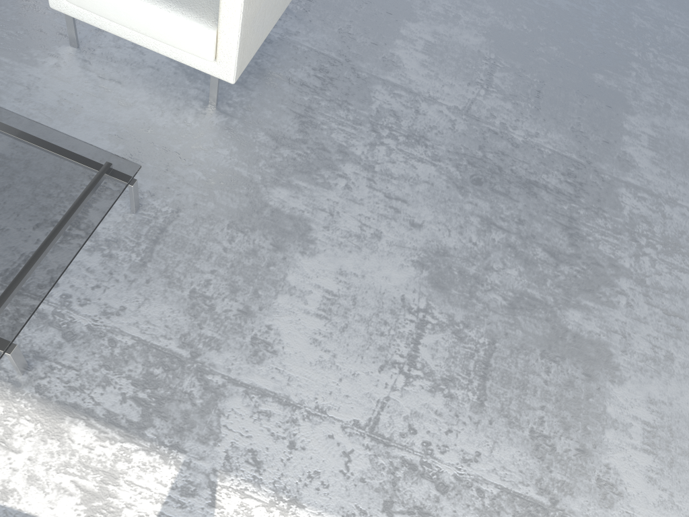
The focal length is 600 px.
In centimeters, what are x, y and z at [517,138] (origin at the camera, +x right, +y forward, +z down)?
(78, 271, -55)

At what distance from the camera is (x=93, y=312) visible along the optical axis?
1822mm

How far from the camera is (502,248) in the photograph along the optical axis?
2.35 meters

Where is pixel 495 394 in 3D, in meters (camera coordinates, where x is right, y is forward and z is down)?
(0.51, 2.00, 0.46)

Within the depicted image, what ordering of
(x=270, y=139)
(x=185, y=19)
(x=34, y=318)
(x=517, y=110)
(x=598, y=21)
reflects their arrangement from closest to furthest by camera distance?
(x=34, y=318) < (x=185, y=19) < (x=270, y=139) < (x=517, y=110) < (x=598, y=21)

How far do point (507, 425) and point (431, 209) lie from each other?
34.2 inches

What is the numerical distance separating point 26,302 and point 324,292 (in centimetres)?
91

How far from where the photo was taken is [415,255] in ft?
7.31

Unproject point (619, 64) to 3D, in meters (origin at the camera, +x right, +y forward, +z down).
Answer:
(1.49, 3.23, -1.05)

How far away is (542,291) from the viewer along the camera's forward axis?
2282 millimetres

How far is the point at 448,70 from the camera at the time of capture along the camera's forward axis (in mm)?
2855

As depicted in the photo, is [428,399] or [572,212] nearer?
[428,399]

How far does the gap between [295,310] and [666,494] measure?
136 centimetres

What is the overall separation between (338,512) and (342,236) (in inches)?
37.2

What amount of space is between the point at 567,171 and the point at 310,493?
1.81m

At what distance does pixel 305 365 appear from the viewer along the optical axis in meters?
1.89

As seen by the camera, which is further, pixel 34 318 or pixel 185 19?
pixel 185 19

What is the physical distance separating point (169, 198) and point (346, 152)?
0.73m

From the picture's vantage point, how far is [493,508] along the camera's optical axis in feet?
5.89

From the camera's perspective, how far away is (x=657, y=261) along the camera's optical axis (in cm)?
251

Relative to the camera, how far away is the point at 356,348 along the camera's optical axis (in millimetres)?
1969

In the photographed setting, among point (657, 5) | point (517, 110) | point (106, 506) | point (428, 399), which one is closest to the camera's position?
point (106, 506)

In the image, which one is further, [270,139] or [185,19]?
[270,139]
